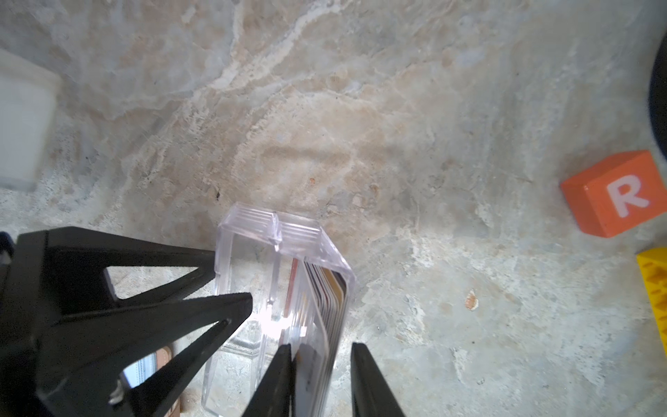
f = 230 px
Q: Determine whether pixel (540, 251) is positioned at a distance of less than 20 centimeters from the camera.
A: yes
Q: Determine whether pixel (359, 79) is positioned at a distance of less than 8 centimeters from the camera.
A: no
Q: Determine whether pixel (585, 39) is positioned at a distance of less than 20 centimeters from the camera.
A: yes
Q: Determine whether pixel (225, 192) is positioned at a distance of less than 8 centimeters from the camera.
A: no
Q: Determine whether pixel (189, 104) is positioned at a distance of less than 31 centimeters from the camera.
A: yes
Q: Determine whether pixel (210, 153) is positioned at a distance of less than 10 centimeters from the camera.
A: no
